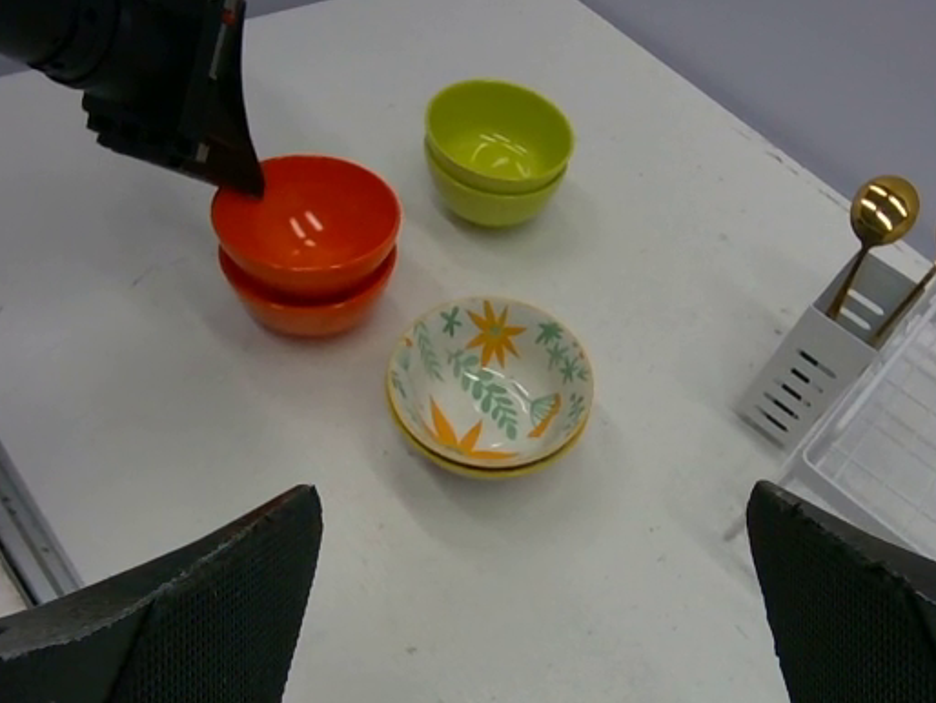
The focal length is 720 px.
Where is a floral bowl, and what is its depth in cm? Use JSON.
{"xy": [492, 381], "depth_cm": 47.1}
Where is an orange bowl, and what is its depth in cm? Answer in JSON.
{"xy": [294, 317], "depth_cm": 44.3}
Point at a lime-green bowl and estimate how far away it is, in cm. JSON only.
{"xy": [487, 208], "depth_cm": 53.5}
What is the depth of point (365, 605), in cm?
39.8
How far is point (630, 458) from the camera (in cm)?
48.5
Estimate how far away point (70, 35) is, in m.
0.311
